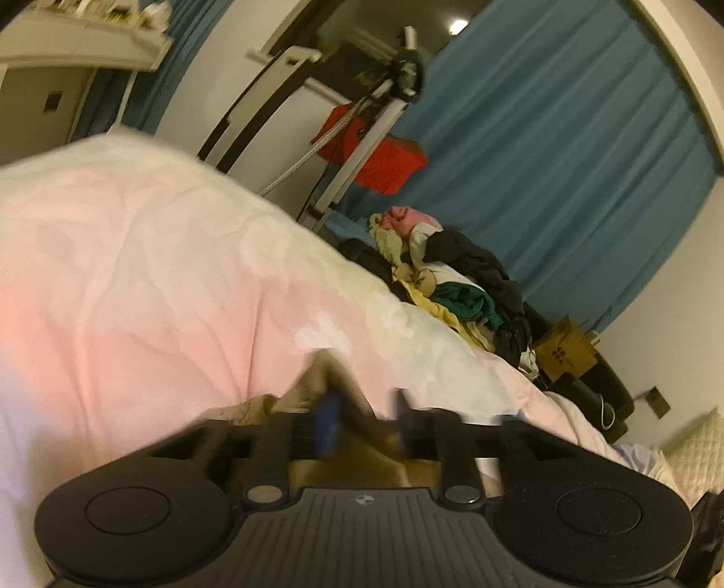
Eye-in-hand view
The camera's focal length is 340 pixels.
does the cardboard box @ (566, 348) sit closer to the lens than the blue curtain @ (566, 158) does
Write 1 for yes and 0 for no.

0

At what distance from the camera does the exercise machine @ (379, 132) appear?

76.9 cm

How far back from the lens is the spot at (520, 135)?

119.3 cm

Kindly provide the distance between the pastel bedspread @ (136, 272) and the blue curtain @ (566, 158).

164.9 cm

